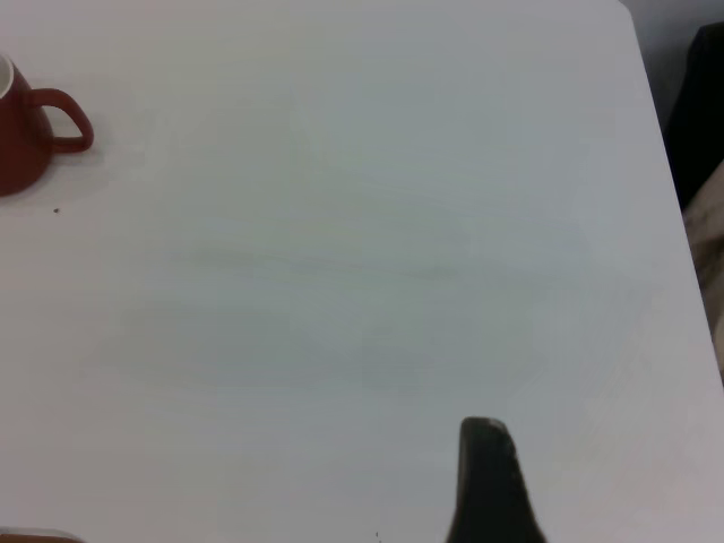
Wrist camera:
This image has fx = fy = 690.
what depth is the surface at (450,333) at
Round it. 48 cm.
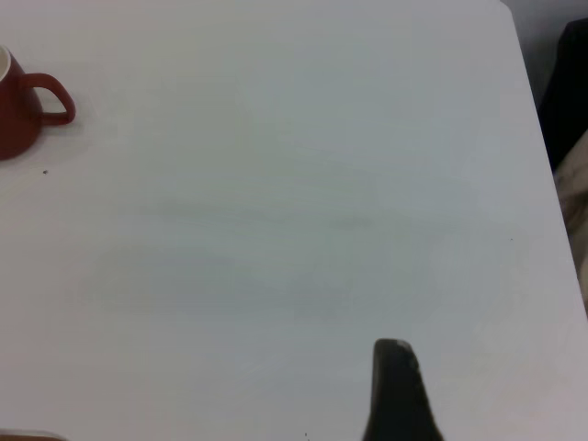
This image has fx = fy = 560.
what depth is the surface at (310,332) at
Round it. 45 cm.
